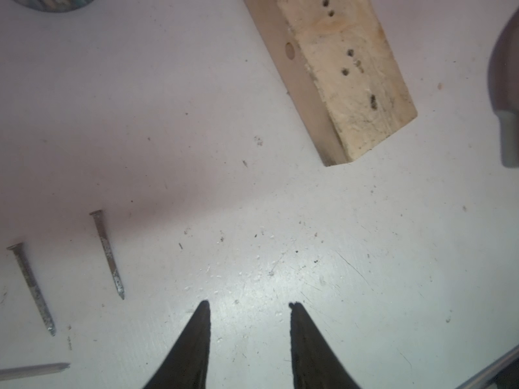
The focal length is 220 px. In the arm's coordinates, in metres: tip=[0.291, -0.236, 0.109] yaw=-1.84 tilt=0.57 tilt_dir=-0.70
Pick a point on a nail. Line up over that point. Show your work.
Nail: at (17, 247)
Where the gripper would land: (219, 258)
Error right in the image: about -0.142 m
Error up in the image: about 0.017 m
Image right, in the arm's axes = (cos(yaw), sin(yaw)) = (cos(-1.84), sin(-1.84)) = (-0.266, -0.964)
Image up, in the arm's axes = (-sin(yaw), cos(yaw)) = (0.964, -0.266)
Move = error right * image right + error up * image up = -0.142 * (-0.266, -0.964) + 0.017 * (0.964, -0.266) = (0.054, 0.132) m
Target = tip + move = (0.291, -0.236) + (0.054, 0.132) = (0.345, -0.104) m
Length of the move = sqrt(0.054^2 + 0.132^2) = 0.143 m
Lined up before the move (within 0.02 m)? 0.143 >= 0.02, so no
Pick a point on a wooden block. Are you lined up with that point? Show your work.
Wooden block: at (323, 38)
Where the gripper would land: (219, 258)
Error right in the image: about 0.076 m
Error up in the image: about 0.165 m
Image right, in the arm's axes = (cos(yaw), sin(yaw)) = (cos(-1.84), sin(-1.84)) = (-0.266, -0.964)
Image up, in the arm's axes = (-sin(yaw), cos(yaw)) = (0.964, -0.266)
Move = error right * image right + error up * image up = 0.076 * (-0.266, -0.964) + 0.165 * (0.964, -0.266) = (0.139, -0.117) m
Target = tip + move = (0.291, -0.236) + (0.139, -0.117) = (0.430, -0.353) m
Length of the move = sqrt(0.139^2 + (-0.117)^2) = 0.182 m
Lined up (within 0.02 m)? 0.182 >= 0.02, so no
